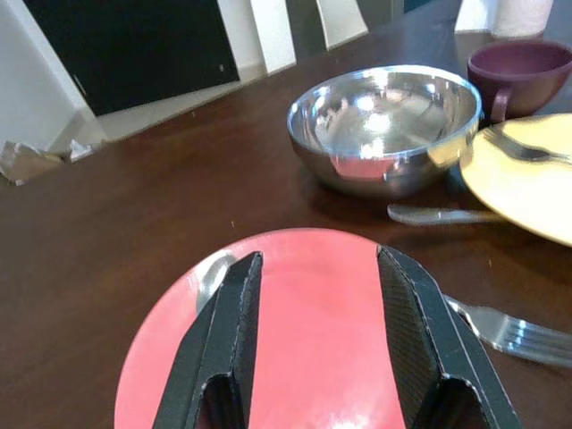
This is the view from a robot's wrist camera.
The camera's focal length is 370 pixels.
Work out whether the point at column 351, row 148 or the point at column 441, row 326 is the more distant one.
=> point at column 351, row 148
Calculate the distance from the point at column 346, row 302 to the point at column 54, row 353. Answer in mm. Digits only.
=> 226
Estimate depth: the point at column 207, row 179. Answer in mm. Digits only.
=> 422
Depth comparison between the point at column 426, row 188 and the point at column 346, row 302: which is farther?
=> point at column 426, row 188
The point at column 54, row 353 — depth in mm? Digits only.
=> 277
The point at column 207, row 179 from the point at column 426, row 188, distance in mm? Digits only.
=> 239
